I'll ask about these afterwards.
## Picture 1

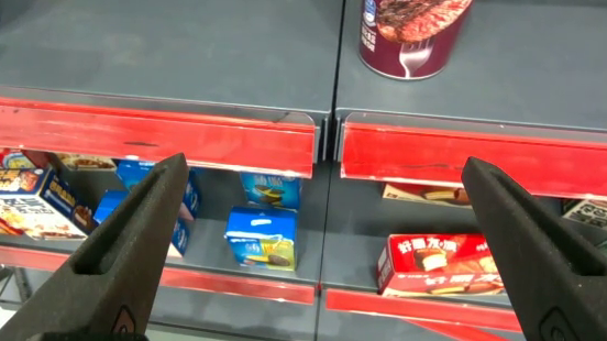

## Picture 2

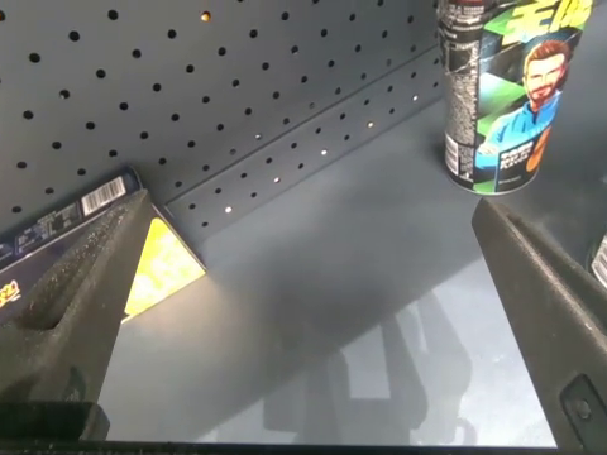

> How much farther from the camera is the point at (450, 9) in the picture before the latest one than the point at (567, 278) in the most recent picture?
140mm
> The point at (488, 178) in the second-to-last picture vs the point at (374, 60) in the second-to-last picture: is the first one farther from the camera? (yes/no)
No
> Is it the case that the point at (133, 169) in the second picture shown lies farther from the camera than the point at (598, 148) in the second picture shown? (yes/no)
No
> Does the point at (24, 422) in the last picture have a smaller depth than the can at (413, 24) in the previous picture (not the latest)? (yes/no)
Yes
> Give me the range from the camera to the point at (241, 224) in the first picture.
515mm
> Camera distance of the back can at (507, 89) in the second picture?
260mm
